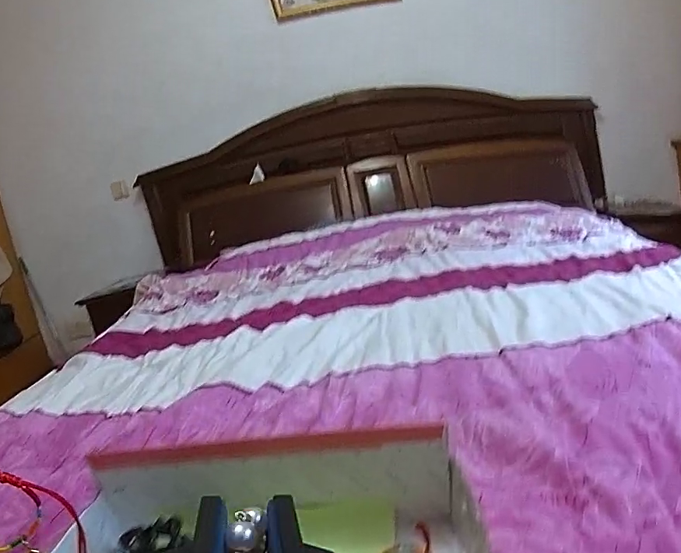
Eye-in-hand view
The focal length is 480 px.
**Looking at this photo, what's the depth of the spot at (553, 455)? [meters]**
0.32 m, roughly.

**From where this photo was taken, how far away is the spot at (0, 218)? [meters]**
2.06 m.

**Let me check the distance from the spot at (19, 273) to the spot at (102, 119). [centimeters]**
About 93 cm apart.

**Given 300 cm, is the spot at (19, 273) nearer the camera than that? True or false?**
true

